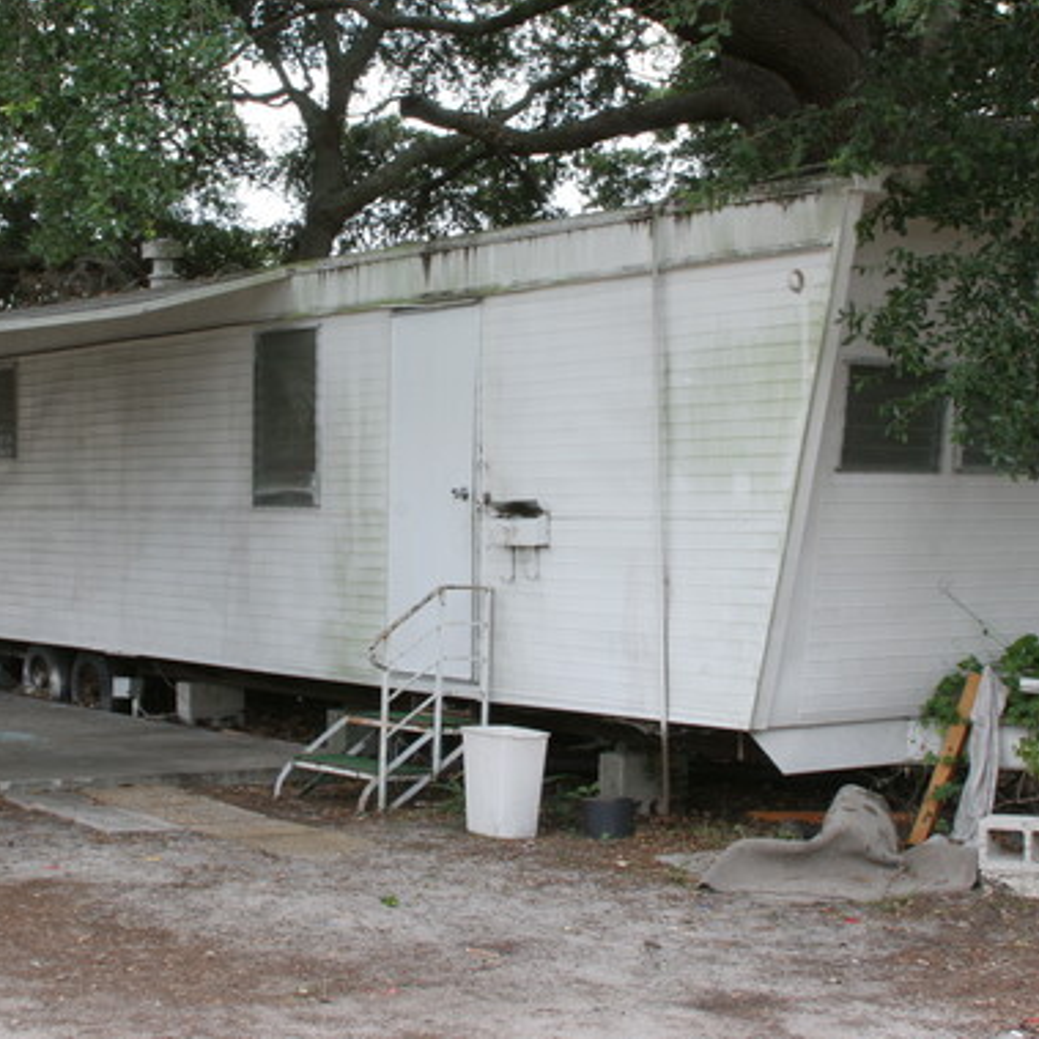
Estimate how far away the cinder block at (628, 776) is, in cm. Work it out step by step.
Endpoints: (643, 752), (643, 813)
Physical size: about 29.8 cm
Size in the image = 813 - 752 = 61 px
Focal length: about 1810 px
Distance from the camera = focal length * physical size / size in the image = 1810 * 29.8 / 61 = 884.2 cm
